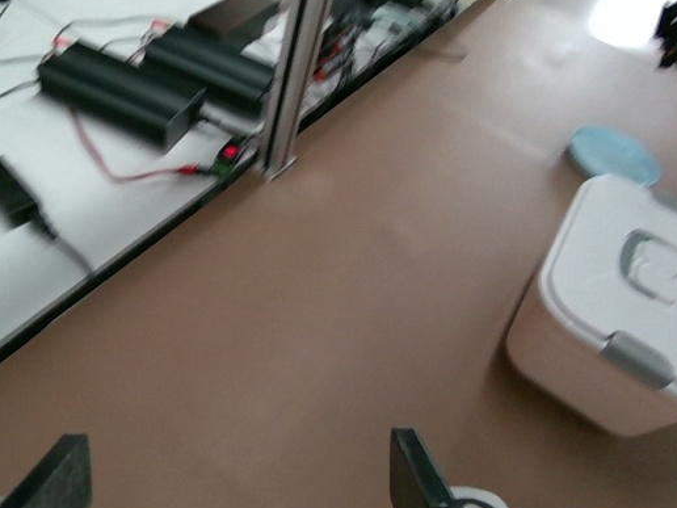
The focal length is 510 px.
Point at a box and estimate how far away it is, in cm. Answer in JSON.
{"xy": [600, 335], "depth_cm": 52.4}
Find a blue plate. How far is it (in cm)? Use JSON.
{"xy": [600, 151], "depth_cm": 103.2}
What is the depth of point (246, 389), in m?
0.591
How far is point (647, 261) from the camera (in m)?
0.607
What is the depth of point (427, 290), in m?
0.737
